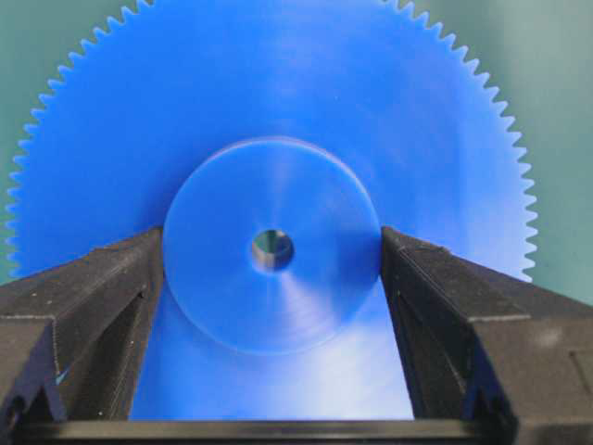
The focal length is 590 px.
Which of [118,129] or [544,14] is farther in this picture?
[544,14]

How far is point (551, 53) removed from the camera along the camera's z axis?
0.279 metres

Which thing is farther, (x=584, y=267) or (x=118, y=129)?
(x=584, y=267)

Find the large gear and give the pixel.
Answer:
(278, 120)

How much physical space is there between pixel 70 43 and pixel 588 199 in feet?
0.916

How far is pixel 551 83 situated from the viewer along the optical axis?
27.8 cm

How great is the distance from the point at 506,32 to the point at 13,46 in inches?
10.43

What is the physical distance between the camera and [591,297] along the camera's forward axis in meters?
0.270

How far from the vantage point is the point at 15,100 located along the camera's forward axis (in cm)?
32.9

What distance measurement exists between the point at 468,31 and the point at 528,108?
0.048m

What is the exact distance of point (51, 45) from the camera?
327 mm

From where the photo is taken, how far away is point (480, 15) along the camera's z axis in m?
0.287

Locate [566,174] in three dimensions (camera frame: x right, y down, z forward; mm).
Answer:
(131, -21, 274)

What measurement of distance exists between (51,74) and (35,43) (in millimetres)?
21

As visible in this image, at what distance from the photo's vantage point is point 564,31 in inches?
10.98

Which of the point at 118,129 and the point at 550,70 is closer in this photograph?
the point at 118,129

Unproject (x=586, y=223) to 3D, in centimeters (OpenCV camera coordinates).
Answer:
(13.9, 0.2, 27.1)

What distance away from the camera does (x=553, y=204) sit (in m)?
0.274
